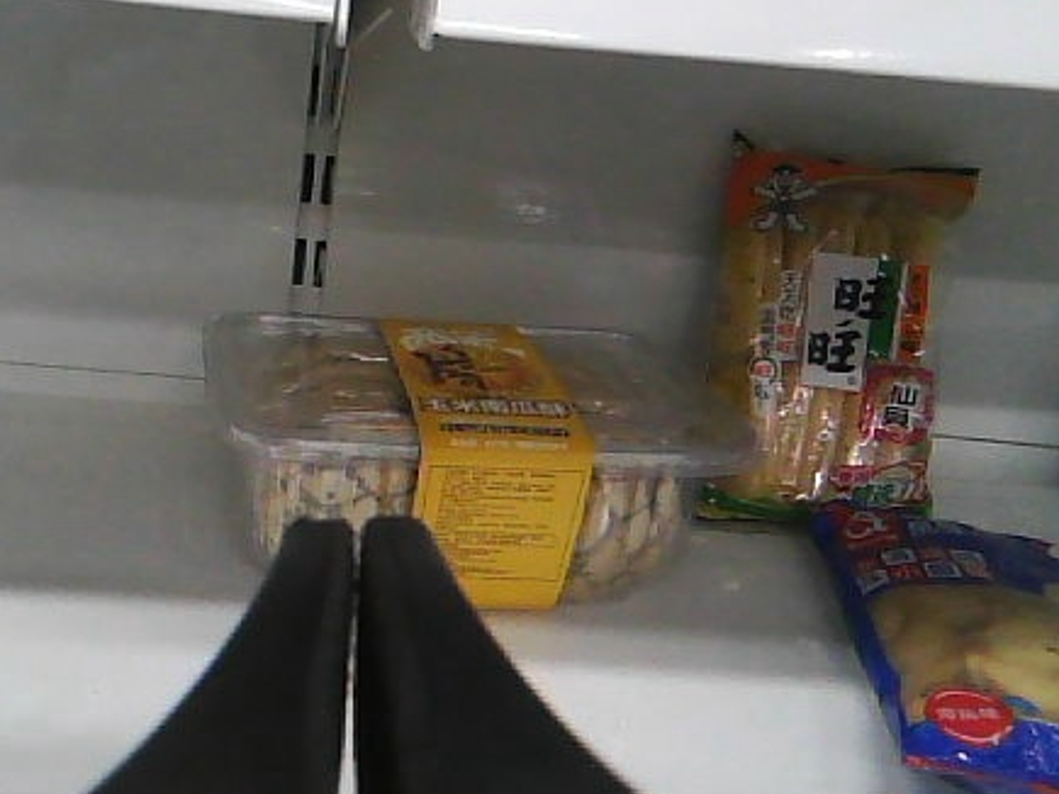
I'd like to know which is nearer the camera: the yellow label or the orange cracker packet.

The yellow label

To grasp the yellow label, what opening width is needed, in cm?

~7.6 centimetres

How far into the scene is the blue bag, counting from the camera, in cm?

~48.8 centimetres

